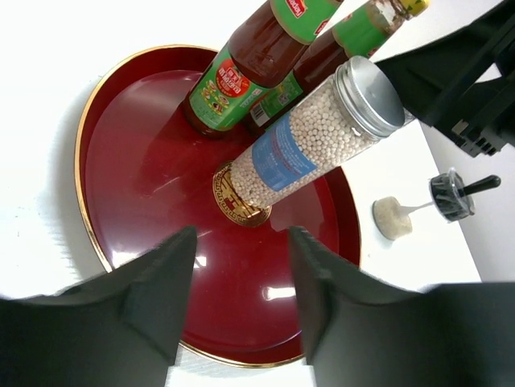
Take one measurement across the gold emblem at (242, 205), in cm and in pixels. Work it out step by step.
Real size ≈ 6.4 cm
Opposite edges: (214, 175), (260, 224)
Size in the image = √((260 - 214)² + (224 - 175)²) = 67 px
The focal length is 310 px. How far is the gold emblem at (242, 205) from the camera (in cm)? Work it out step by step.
Distance from the camera = focal length × real size / size in the image = 310 × 6.4 / 67 = 29.6 cm
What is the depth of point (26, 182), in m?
0.201
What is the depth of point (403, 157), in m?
0.598
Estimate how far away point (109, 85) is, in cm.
24.0
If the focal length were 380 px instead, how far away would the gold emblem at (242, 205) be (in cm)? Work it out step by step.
Distance from the camera = focal length × real size / size in the image = 380 × 6.4 / 67 = 36.3 cm
